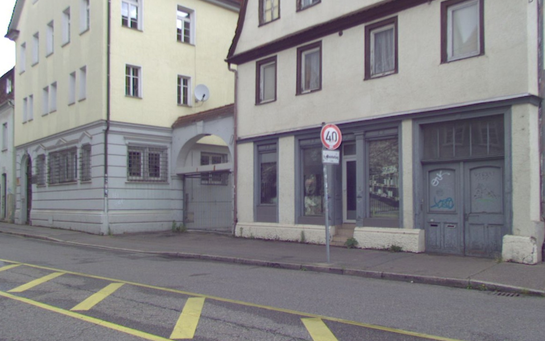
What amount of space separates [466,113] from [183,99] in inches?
528

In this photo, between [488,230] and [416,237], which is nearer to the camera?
[488,230]

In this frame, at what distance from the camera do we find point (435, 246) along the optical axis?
482 inches

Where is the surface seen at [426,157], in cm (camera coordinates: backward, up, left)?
(-1274, 32, -414)

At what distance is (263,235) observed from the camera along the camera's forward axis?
1613cm

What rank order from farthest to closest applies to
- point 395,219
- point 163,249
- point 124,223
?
point 124,223, point 163,249, point 395,219

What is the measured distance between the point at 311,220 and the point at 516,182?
6074mm

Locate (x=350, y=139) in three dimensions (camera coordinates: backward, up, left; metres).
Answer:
(-14.08, 0.88, -2.33)

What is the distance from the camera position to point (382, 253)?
12789 mm

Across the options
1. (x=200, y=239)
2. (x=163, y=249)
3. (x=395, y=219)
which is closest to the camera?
(x=395, y=219)

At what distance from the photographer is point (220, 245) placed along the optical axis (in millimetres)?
15498

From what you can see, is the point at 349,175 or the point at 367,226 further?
the point at 349,175

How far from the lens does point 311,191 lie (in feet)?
49.7

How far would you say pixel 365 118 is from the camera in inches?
537

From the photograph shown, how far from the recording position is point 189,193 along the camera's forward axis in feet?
70.1

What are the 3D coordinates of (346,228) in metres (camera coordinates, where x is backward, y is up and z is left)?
(-14.55, -1.76, -2.29)

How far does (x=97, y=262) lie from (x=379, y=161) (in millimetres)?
8185

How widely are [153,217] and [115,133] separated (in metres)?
3.83

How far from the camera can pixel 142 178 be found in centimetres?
2013

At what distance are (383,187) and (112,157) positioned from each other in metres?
11.2

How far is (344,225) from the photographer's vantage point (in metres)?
14.6

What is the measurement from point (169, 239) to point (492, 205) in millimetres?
11317
